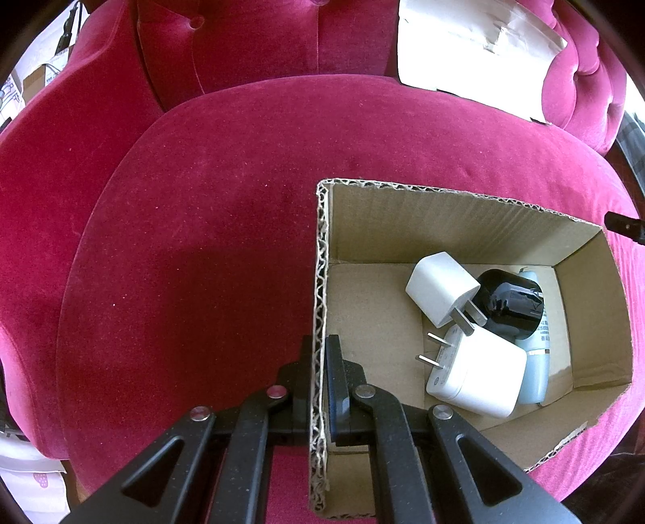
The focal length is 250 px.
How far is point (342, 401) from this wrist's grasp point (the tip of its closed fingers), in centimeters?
5.9

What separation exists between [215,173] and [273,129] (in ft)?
0.305

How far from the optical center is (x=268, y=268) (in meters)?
0.192

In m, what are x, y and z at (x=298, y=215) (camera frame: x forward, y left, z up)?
(0.210, 0.018, 0.052)

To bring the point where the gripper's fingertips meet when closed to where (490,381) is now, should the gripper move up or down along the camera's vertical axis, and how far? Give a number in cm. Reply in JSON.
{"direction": "down", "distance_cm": 3.4}

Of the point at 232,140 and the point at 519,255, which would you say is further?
the point at 232,140

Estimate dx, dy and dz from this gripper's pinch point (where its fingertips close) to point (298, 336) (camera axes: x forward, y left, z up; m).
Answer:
(0.041, 0.014, -0.009)

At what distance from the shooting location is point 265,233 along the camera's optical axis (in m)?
0.204

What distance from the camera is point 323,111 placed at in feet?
0.897

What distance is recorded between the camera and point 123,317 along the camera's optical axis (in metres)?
0.183

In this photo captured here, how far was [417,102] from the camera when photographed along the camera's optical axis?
0.281 meters

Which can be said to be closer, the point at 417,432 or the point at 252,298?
the point at 417,432

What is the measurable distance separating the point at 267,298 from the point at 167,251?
11.8 cm

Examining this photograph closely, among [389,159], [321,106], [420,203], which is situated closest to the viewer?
[420,203]

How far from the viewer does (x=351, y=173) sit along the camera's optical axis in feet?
0.742

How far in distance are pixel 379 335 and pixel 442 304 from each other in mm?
48

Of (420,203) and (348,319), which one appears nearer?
(420,203)

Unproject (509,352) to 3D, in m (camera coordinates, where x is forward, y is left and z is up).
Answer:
(0.126, -0.132, -0.054)

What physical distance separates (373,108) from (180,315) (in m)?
0.334

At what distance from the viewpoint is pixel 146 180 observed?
252 millimetres

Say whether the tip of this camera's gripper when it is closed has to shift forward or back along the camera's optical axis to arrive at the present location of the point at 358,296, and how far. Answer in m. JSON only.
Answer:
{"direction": "forward", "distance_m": 0.043}

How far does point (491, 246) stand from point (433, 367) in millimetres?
100

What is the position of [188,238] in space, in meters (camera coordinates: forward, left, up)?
(0.209, 0.124, 0.034)

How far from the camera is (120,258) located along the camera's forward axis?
0.208 m

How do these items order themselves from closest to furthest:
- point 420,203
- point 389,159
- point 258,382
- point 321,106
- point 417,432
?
point 417,432, point 420,203, point 258,382, point 389,159, point 321,106

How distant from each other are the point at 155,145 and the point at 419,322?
420 mm

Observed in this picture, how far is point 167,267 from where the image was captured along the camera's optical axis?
0.199m
